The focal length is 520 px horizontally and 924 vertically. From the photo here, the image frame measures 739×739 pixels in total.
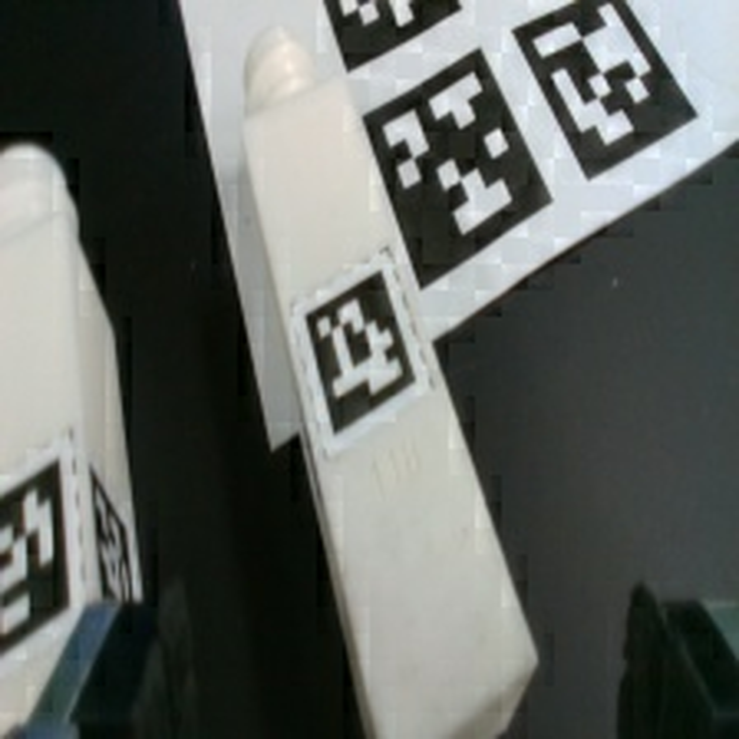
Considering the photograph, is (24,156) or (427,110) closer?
(24,156)

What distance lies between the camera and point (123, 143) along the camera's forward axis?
0.18 metres

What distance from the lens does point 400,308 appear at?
0.400ft

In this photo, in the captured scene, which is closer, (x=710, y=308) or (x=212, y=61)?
(x=710, y=308)

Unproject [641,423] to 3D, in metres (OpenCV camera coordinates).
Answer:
(0.074, 0.009, 0.144)

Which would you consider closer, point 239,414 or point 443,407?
point 443,407

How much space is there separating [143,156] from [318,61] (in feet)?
0.21

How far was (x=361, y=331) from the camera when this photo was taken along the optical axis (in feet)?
0.39

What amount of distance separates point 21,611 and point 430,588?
79 mm

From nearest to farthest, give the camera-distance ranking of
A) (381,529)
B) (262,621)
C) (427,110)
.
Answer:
(381,529)
(262,621)
(427,110)

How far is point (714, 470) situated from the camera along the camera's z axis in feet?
0.46

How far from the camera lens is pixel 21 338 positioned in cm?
12.0

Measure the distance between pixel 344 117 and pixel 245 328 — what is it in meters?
0.05

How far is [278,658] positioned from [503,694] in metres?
0.06

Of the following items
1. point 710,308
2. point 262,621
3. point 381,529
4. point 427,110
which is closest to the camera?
point 381,529

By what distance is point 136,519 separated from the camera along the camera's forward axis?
137 mm

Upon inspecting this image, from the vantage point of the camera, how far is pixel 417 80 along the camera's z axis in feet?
0.62

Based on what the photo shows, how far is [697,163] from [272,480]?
15.2 cm

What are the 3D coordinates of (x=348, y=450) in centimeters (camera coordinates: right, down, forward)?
(-0.6, 1.0, 11.0)

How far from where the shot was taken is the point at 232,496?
0.14 metres

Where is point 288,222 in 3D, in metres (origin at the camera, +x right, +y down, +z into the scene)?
(-0.022, -0.020, 0.130)

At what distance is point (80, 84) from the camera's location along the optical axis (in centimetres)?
19.2

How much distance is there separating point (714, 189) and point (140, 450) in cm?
18.4
